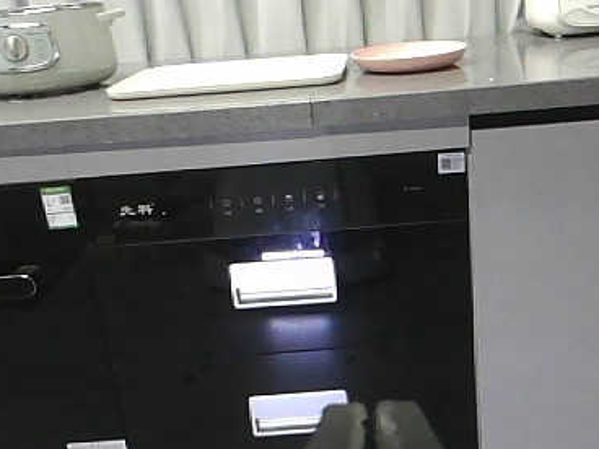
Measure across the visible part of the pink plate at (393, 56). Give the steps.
Physical size: about 19.2 cm
Endpoints: (350, 56), (461, 56)
Size in pixels = 461 - 350 = 111 px
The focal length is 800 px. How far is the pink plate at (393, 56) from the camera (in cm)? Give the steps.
Depth = focal length * physical size / size in pixels = 800 * 19.2 / 111 = 138.4 cm
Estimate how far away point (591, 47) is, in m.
1.402
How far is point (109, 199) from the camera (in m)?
1.219
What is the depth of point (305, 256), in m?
1.256
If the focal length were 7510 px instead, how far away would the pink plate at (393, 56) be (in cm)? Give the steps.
Depth = focal length * physical size / size in pixels = 7510 * 19.2 / 111 = 1299.0 cm
